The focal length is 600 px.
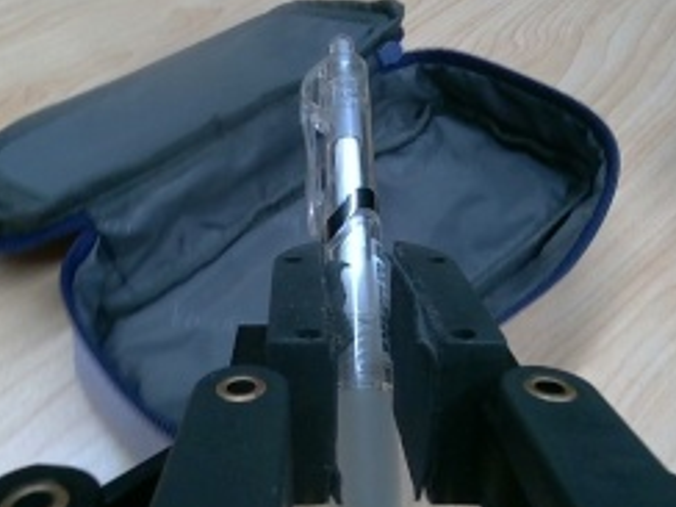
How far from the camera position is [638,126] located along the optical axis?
1.090ft

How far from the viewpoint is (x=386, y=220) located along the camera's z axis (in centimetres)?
26.0

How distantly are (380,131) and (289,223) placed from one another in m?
0.076

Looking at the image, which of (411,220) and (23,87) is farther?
(23,87)

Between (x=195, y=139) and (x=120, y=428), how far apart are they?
0.110 metres

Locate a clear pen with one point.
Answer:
(342, 164)

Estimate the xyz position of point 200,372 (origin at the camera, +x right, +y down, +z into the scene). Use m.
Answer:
(-0.049, 0.042, 0.209)

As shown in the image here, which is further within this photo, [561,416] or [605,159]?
[605,159]

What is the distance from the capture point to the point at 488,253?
24.7cm

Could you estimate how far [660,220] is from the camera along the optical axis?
289mm

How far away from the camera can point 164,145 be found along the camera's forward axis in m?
0.225

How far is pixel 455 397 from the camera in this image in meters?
0.078

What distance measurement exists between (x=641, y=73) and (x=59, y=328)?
1.130 ft

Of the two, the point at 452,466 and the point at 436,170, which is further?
the point at 436,170

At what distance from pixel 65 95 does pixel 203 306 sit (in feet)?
0.503

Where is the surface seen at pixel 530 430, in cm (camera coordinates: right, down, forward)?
(2.0, 1.9, 6.5)

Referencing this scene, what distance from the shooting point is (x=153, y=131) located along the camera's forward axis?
9.40 inches

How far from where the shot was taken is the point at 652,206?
0.294 meters
